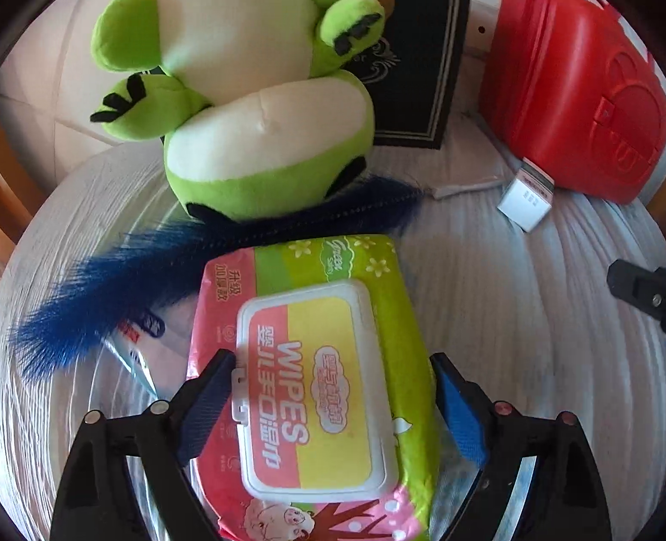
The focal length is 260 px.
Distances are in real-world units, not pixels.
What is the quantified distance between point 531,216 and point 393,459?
188mm

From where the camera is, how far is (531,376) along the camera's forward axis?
0.372 ft

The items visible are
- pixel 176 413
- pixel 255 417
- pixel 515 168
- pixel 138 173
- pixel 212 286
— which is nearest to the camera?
pixel 176 413

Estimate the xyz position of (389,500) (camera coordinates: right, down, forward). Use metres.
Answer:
(0.022, 0.086, 0.069)

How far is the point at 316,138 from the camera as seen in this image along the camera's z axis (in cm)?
12.1

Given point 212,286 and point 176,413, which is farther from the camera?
point 212,286

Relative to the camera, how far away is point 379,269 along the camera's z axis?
0.117 m

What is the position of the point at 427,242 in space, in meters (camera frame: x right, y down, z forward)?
(0.061, -0.018, 0.162)

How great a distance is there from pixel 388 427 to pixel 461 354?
2.62 inches

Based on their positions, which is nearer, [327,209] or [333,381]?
[333,381]

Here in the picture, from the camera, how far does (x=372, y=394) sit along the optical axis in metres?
0.087

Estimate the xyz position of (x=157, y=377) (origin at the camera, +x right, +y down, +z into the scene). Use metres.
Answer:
(-0.098, 0.059, 0.115)

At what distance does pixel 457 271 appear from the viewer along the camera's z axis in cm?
15.1

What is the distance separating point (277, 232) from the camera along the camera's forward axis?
0.156 meters

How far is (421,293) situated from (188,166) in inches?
5.79

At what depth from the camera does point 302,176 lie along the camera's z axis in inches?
5.13

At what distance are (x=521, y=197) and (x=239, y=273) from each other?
0.201 meters

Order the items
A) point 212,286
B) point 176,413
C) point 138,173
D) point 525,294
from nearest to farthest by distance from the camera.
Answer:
point 176,413, point 212,286, point 525,294, point 138,173

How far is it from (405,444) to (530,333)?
0.363ft

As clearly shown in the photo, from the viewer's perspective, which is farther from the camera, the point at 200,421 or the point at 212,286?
the point at 212,286

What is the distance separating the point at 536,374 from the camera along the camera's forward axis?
0.113 m

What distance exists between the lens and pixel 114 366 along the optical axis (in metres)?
0.120

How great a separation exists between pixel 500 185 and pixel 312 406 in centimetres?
23.2
